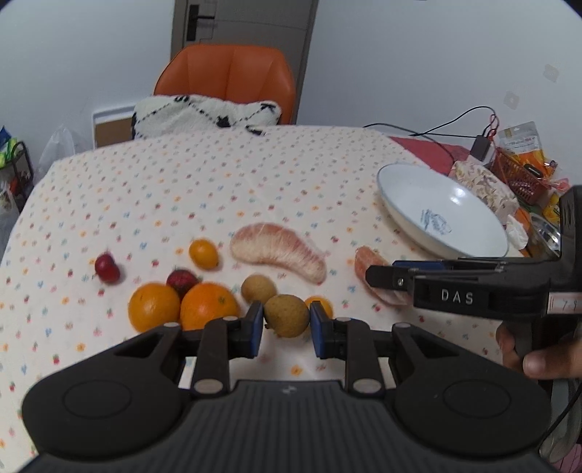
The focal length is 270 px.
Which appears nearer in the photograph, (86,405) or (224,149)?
(86,405)

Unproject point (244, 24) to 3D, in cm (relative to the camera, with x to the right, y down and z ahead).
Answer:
(-26.2, -130.4, 120.6)

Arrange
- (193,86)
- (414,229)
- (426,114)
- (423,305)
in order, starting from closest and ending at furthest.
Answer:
(423,305)
(414,229)
(193,86)
(426,114)

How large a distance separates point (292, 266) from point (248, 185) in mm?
147

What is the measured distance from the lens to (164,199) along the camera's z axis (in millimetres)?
292

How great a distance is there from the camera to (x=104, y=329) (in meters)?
0.165

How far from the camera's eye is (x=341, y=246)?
0.277 meters

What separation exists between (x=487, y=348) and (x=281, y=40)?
6.042 feet

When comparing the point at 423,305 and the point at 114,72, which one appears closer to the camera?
the point at 423,305

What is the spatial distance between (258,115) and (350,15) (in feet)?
3.349

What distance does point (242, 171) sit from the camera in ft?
1.183

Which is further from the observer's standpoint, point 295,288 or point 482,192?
point 482,192

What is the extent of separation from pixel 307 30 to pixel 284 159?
160.7 centimetres

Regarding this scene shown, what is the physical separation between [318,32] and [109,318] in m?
1.863

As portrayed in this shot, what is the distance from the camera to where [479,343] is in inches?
8.00

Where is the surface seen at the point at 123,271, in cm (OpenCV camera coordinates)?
(-14.7, 2.5, 20.9)

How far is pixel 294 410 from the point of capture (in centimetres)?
5.2

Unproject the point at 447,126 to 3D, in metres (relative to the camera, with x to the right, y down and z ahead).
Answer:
(0.624, -0.458, 0.861)

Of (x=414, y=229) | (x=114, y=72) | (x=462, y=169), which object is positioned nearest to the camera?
(x=414, y=229)

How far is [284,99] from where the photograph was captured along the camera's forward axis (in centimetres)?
78.6

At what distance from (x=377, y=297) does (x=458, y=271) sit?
9.4 cm

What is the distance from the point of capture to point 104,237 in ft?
0.763

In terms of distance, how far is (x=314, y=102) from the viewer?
1600mm
